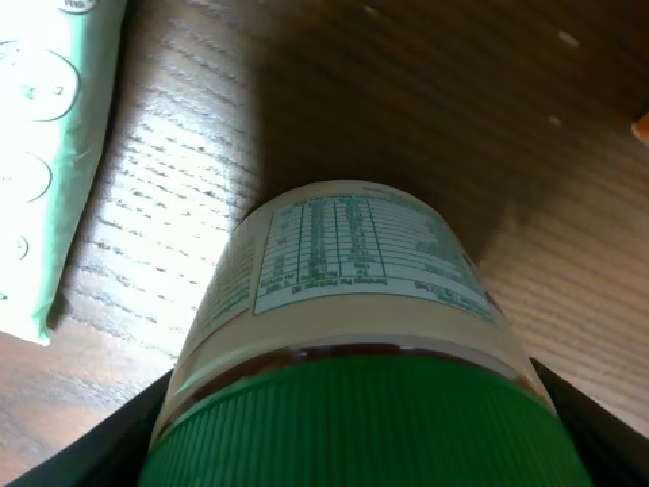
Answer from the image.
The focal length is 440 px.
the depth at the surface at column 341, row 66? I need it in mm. 96
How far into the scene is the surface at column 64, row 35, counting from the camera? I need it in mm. 65
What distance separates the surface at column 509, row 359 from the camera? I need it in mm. 65
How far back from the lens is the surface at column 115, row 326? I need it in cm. 12.9
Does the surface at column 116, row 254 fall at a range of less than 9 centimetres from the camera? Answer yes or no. No
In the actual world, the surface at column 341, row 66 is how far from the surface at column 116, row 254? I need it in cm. 7.5
